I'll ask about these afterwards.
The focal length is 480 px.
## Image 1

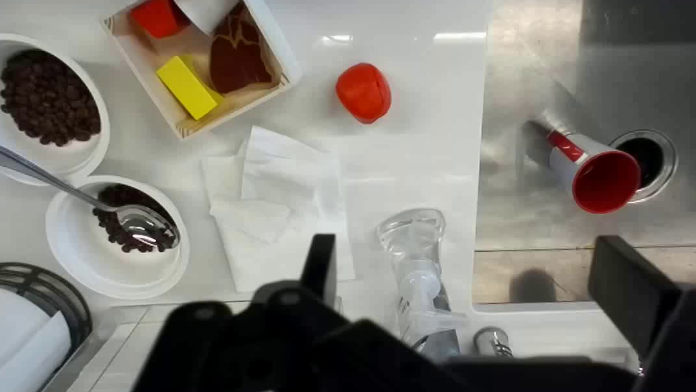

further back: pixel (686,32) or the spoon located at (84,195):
pixel (686,32)
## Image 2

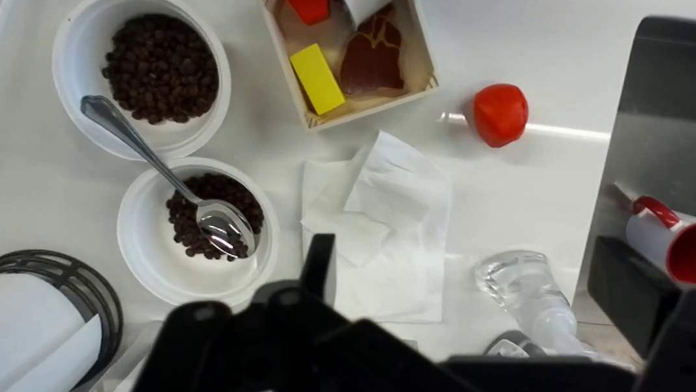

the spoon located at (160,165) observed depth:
445 mm
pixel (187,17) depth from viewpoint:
421 mm
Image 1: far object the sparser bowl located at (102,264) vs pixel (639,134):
pixel (639,134)
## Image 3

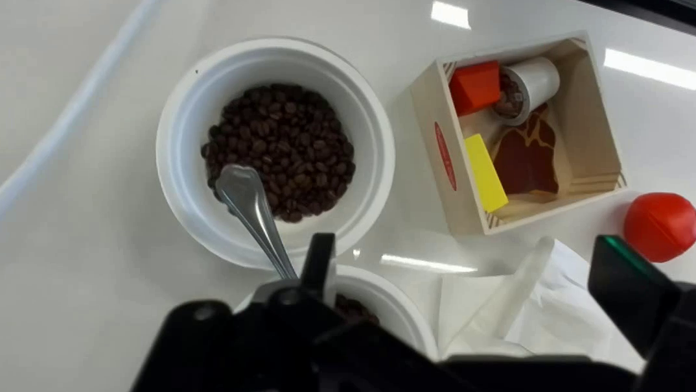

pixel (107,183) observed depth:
352 mm
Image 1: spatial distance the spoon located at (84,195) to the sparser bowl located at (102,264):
105 mm
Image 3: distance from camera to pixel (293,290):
119 mm
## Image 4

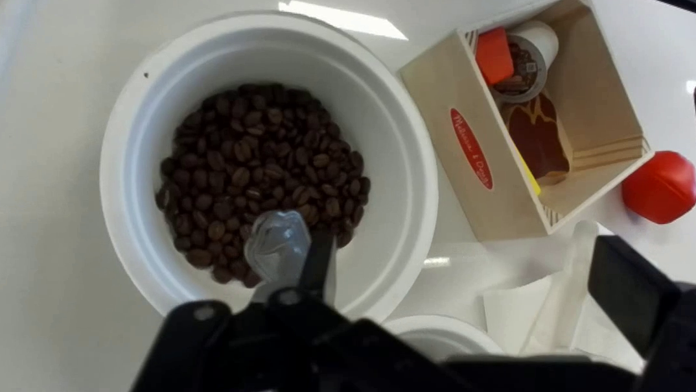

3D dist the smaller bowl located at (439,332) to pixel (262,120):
143 mm
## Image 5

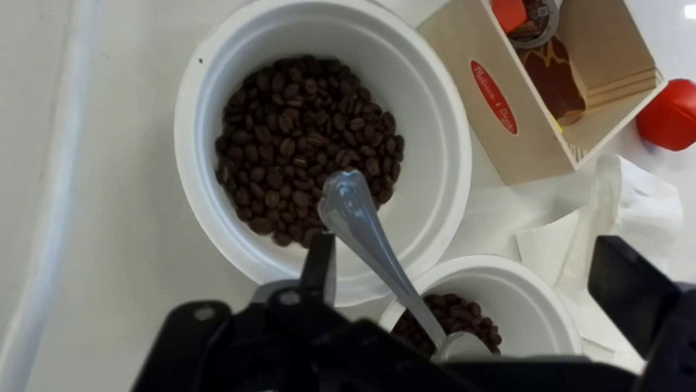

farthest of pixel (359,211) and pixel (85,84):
pixel (85,84)
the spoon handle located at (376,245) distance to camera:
204 mm
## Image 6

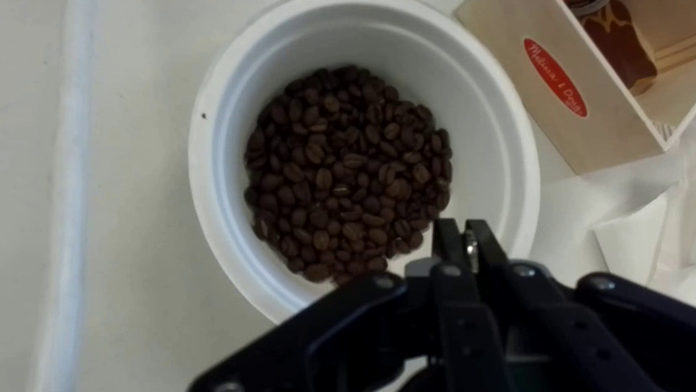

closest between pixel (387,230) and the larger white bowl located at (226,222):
the larger white bowl located at (226,222)
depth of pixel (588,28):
304 mm
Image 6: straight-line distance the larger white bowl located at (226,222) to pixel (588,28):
267 mm
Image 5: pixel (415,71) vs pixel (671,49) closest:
pixel (415,71)
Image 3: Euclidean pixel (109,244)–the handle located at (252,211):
133 mm
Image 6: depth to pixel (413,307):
121 mm
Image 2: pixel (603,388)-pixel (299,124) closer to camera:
pixel (603,388)
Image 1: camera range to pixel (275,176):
513 mm
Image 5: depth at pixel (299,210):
264 mm
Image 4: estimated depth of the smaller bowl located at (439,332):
242 mm
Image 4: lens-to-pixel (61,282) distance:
220 mm
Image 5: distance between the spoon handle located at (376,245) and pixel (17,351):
164 mm
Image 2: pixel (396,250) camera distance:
506 mm
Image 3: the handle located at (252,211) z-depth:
284 mm
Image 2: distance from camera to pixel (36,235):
531 mm
